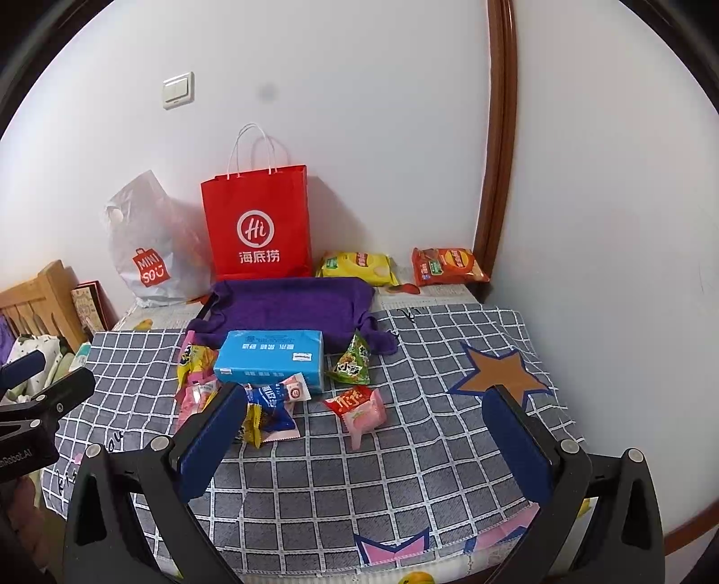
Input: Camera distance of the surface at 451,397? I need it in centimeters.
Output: In camera coordinates, the surface at 451,397 has a depth of 37.7 cm.
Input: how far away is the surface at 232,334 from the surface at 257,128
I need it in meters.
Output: A string stretched from the surface at 257,128 to the surface at 232,334 would measure 0.466 m.
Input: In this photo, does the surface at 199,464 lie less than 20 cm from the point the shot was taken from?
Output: yes
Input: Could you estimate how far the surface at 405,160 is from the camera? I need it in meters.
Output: In this image, the depth of the surface at 405,160 is roughly 0.601 m.
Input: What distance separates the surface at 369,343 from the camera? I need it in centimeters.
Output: The surface at 369,343 appears at a camera distance of 45.3 cm.
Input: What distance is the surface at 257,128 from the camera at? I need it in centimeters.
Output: The surface at 257,128 sits 50.5 cm from the camera.
